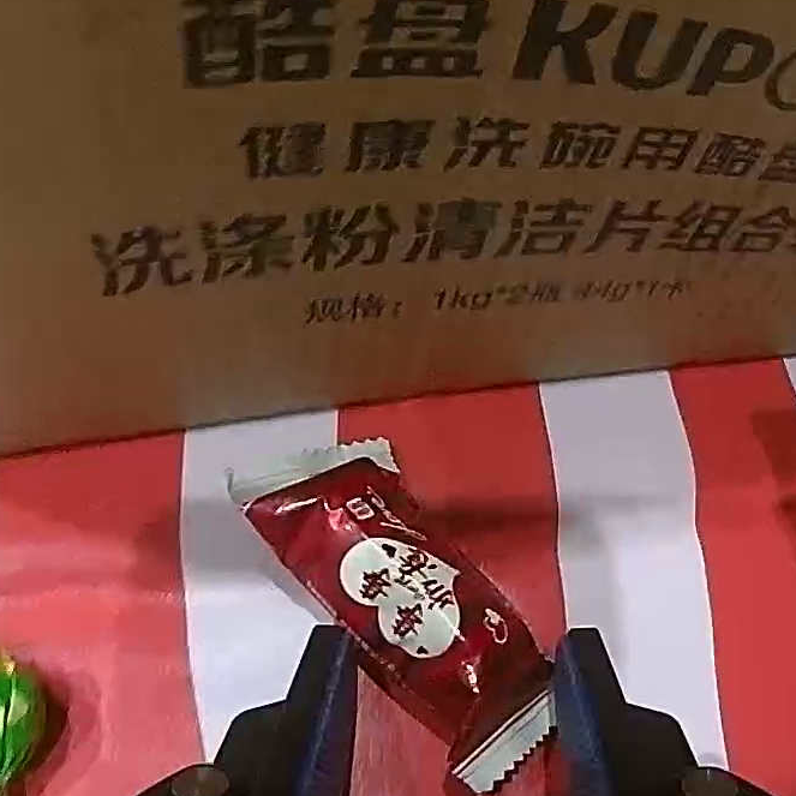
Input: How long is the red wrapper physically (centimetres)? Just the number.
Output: 7
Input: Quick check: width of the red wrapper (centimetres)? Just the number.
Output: 2
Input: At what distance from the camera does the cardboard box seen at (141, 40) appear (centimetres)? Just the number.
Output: 6
